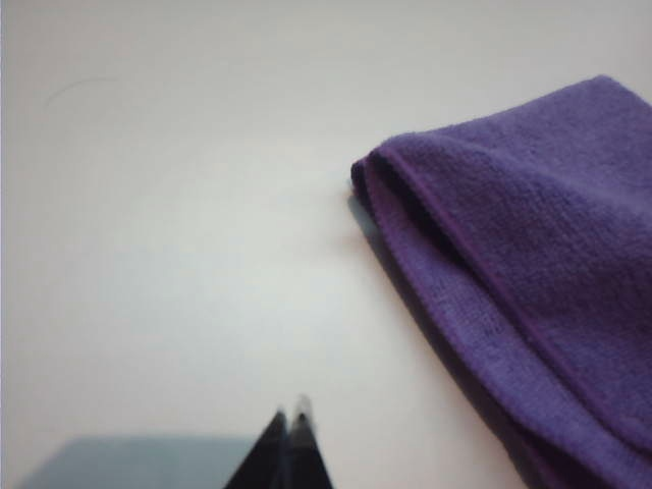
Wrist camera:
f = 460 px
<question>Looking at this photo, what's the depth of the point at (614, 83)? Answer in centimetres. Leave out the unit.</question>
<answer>22.1</answer>
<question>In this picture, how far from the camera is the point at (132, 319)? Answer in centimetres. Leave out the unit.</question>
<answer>15.2</answer>
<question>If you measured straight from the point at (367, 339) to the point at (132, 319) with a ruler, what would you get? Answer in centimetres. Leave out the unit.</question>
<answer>7.7</answer>
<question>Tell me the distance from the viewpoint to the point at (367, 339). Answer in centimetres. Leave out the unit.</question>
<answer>15.6</answer>
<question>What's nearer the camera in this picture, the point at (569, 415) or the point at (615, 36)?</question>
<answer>point at (569, 415)</answer>
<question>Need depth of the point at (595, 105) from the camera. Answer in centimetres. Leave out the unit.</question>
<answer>20.5</answer>
